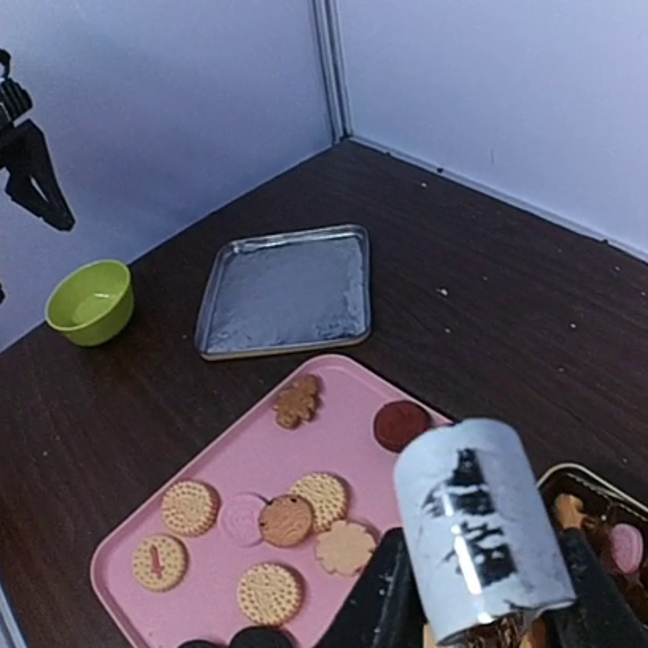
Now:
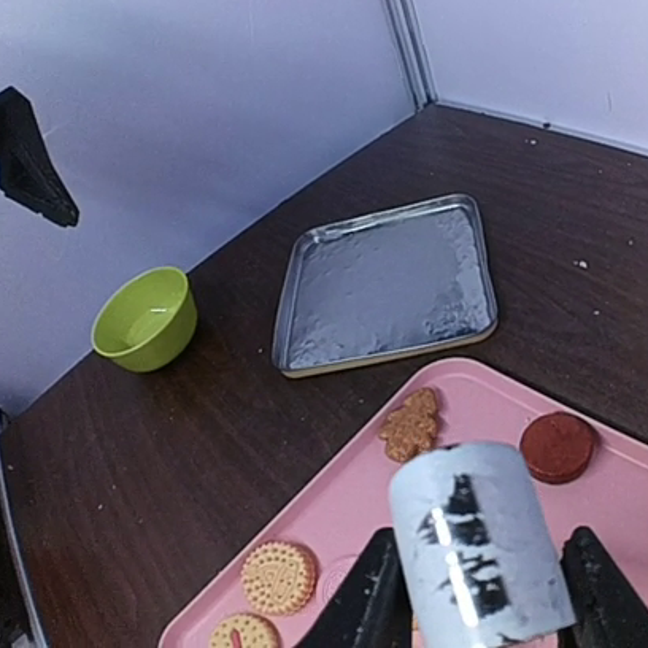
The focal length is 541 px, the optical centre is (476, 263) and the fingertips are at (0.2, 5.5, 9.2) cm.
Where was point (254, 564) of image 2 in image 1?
[172, 496]
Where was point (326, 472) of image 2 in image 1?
[230, 432]
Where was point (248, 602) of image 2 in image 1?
[165, 525]
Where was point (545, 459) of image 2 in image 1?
[390, 433]
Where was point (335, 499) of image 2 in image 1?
[236, 452]
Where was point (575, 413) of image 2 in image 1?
[418, 403]
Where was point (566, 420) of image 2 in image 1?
[409, 406]
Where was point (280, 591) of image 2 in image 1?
[190, 517]
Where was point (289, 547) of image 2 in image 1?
[199, 484]
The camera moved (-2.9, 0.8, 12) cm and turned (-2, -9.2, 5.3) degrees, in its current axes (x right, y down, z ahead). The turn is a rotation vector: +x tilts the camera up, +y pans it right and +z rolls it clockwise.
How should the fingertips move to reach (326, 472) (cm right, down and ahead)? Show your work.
Match in image 1: (230, 432)
Lens distortion: too large to triangulate
Depth ~ 32.3 cm
Right of the camera ~ -9.7 cm
Down from the camera ~ 13.6 cm
From the fingertips = (right, down, depth) - fingertips = (-9.7, 13.6, 32.3) - (0.2, 5.5, 9.2) = (-9.9, 8.1, 23.1) cm
Between the fingers? no
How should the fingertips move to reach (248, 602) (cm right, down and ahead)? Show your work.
Match in image 1: (165, 525)
Lens distortion: noticeable, but triangulation still works here
With the camera's turn undone = (165, 525) rotated by (2, 9.2, -5.3) degrees = (297, 506)
Parallax in y = 506 - 602 = -96 px
Pixels from centre = 506 - 263 = 243 px
Depth = (focal length * move down - pixels from centre * move ahead) / parallax = (541 * 0.8 - 243 * 12) / (-96) = (432.8 - 2916) / (-96) = -2483.2 / (-96) = 25.9 cm
Right of the camera ~ -13.6 cm
Down from the camera ~ 20.3 cm
From the fingertips = (right, down, depth) - fingertips = (-13.6, 20.3, 25.9) - (0.2, 5.5, 9.2) = (-13.8, 14.8, 16.7) cm
Between the fingers? no
